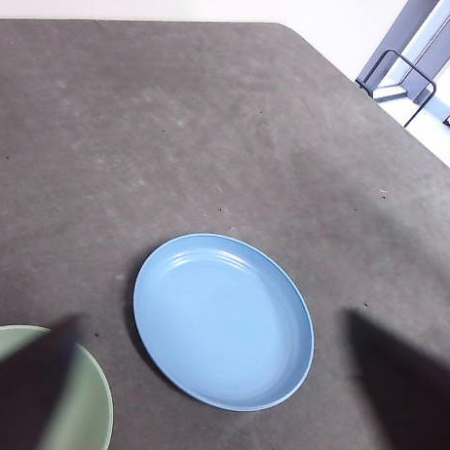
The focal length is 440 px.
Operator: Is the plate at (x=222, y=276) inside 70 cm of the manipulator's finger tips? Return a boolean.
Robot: True
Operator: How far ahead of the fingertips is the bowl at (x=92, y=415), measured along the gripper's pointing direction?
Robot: Roughly 0.162 m
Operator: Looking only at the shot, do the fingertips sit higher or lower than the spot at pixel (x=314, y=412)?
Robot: Higher
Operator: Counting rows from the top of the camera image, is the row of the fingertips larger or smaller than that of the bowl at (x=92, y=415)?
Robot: Smaller
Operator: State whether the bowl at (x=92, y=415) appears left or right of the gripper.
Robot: Left
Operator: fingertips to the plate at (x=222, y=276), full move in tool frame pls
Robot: 0.008 m right, then 0.173 m down, then 0.351 m forward
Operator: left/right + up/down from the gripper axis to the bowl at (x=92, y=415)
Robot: 0.096 m left, then 0.192 m down
